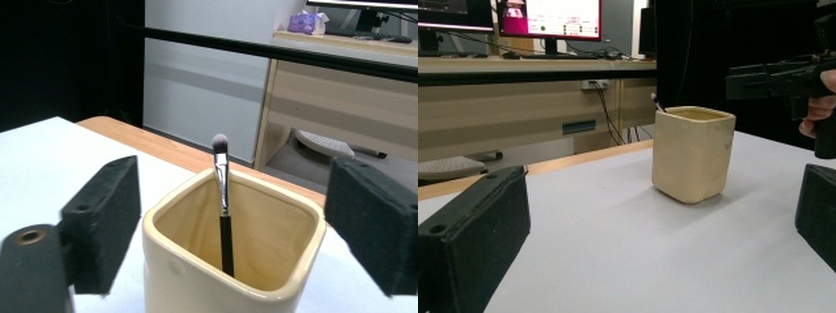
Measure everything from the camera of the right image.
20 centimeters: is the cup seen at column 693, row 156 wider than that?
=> nope
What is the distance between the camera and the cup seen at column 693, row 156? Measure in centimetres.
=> roughly 33.5 centimeters
